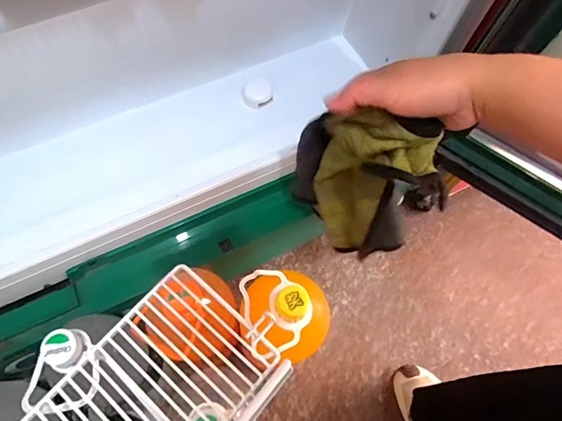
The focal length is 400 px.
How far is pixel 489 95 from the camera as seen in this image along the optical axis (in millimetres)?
284

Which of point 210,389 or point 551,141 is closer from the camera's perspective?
point 551,141

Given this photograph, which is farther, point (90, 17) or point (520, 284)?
point (520, 284)

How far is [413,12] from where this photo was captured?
487mm

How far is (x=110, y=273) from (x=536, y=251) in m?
0.789

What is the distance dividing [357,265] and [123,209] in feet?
1.436

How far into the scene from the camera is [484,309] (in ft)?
2.470

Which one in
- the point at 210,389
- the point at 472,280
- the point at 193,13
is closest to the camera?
the point at 210,389

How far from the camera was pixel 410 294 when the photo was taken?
740mm

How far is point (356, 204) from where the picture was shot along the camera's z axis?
44.3 cm

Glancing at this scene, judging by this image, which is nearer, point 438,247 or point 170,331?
point 170,331

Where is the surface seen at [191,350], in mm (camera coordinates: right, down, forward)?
(-81, 127, 354)

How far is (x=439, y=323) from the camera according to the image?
728mm

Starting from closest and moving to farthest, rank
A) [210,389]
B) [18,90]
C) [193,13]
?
1. [210,389]
2. [18,90]
3. [193,13]

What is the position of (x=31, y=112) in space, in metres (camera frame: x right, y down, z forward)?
(-0.283, -0.111, 0.432)

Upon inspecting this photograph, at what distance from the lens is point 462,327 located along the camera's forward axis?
2.390 feet

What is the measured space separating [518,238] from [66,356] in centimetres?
82.9

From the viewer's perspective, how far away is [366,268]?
29.86 inches

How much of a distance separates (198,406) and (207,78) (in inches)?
15.78

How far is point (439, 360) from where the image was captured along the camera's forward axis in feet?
2.304

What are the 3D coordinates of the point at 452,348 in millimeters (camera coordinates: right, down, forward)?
(299, 242, 713)

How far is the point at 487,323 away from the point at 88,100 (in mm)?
747

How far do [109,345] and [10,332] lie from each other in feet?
0.748
